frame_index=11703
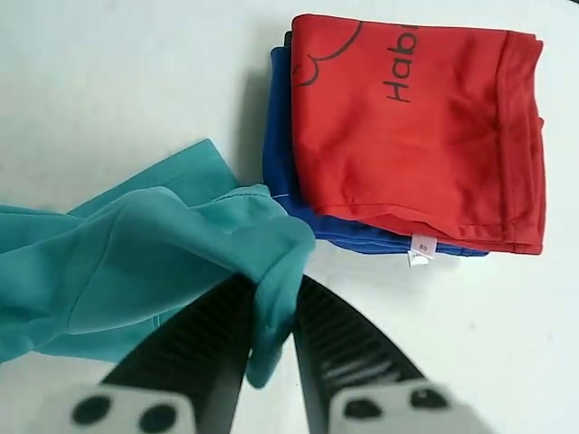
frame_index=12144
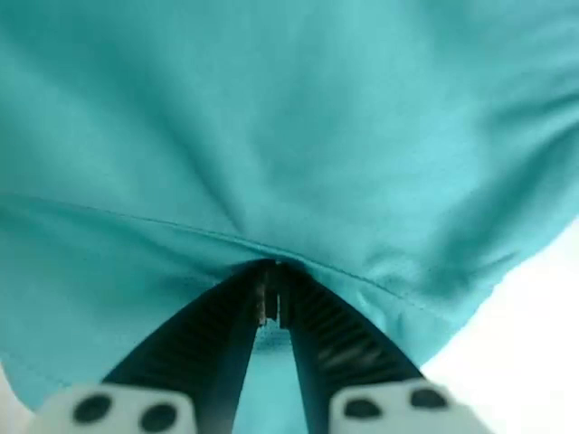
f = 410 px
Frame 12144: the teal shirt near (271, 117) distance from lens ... 4.4 inches
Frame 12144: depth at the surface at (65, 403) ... 2.8 inches
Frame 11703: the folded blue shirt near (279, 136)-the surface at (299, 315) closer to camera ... the surface at (299, 315)
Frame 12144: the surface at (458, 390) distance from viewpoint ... 5.6 inches
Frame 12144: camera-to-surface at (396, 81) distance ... 4.2 inches
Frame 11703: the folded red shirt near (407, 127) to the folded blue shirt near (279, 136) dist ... 3.2 inches
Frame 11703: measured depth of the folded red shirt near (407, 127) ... 10.0 inches
